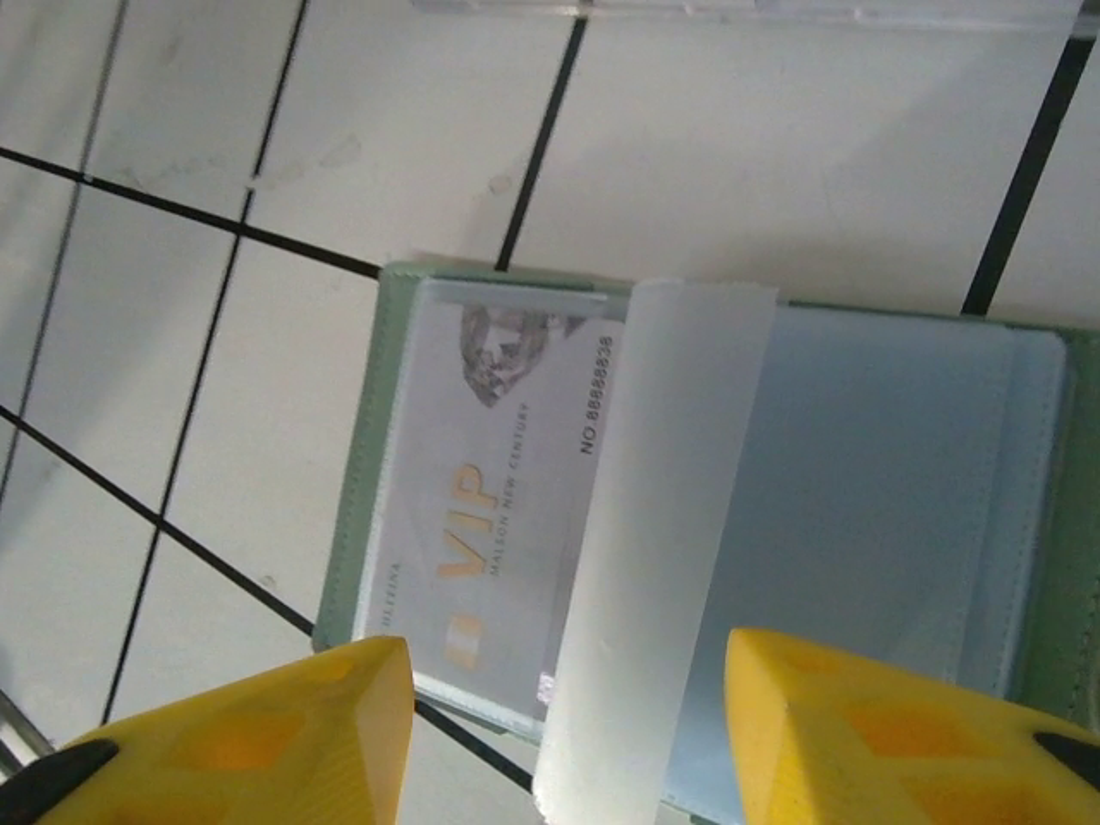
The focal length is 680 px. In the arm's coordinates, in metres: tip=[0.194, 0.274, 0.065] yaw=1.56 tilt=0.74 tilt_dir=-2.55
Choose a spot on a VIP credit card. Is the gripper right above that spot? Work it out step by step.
VIP credit card: pixel (509, 365)
Where the gripper would land: (684, 613)
Gap right in the picture ≈ -0.035 m
Gap up in the picture ≈ 0.054 m
Picture right, in the arm's axes = (cos(yaw), sin(yaw)) = (cos(1.56), sin(1.56)) = (0.011, 1.000)
Picture up, in the arm's axes = (-sin(yaw), cos(yaw)) = (-1.000, 0.011)
Move = gap right * picture right + gap up * picture up = -0.035 * (0.011, 1.000) + 0.054 * (-1.000, 0.011) = (-0.054, -0.034) m
Goal = tip + move = (0.194, 0.274) + (-0.054, -0.034) = (0.140, 0.240) m
Length of the move = sqrt((-0.054)^2 + (-0.034)^2) = 0.064 m
Lined up (within 0.02 m)? 0.064 >= 0.02, so no
